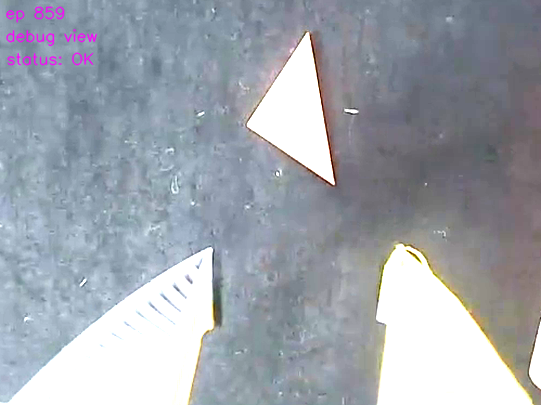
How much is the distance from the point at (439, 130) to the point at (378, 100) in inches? 0.9
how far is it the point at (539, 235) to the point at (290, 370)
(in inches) 3.9
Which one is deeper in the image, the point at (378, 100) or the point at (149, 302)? point at (378, 100)
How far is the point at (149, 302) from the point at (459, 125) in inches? 4.5
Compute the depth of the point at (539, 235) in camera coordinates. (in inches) 6.8
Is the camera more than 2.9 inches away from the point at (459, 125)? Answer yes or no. yes
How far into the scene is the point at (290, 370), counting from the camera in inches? 7.3
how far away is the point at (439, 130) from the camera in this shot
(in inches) 6.5
